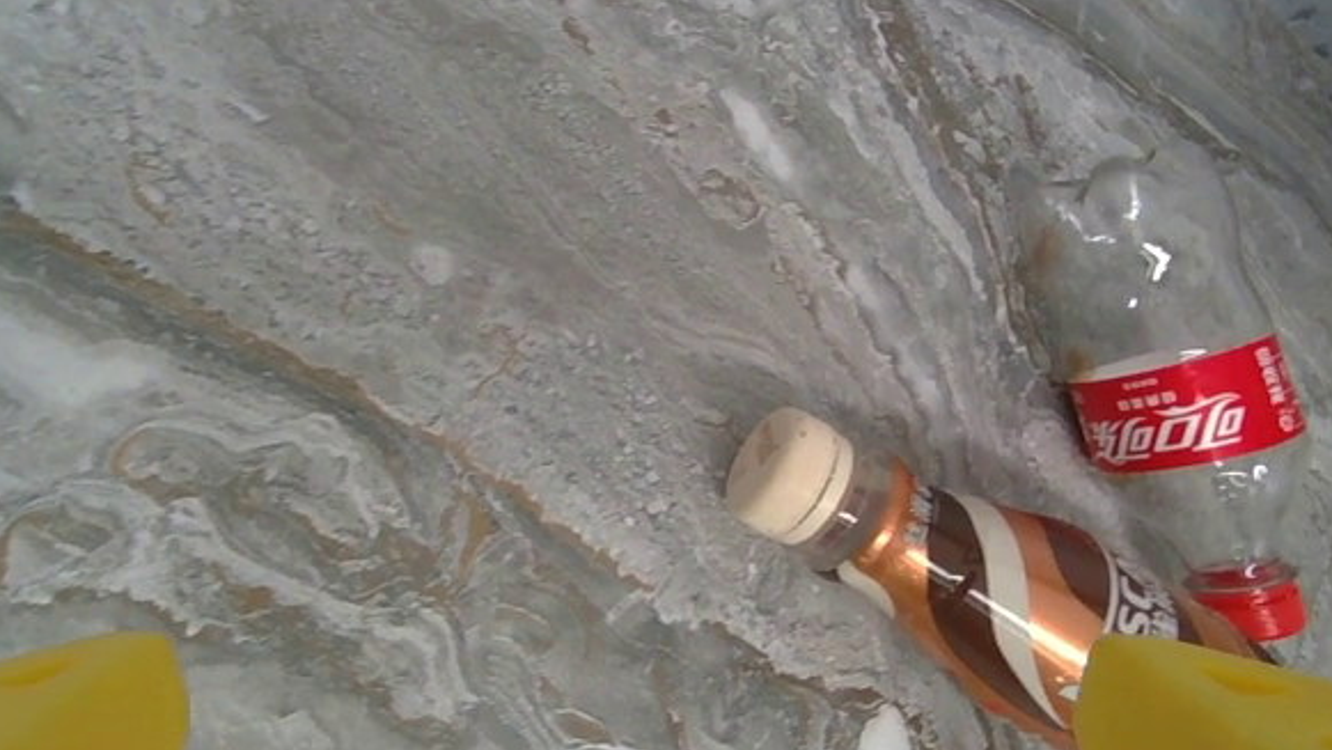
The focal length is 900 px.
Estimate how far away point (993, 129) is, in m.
0.332
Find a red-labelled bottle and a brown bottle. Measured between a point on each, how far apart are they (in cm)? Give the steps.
Red-labelled bottle: at (1179, 404), depth ≈ 27.1 cm
Brown bottle: at (998, 590), depth ≈ 21.7 cm
Gap across the image ≈ 8.9 cm
Depth gap = 27.1 - 21.7 = 5.4 cm
Straight-line distance = sqrt(gap across the image^2 + depth gap^2) = sqrt(8.9^2 + 5.4^2) = 10.4 cm
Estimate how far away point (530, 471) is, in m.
0.216
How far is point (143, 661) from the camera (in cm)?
8.7
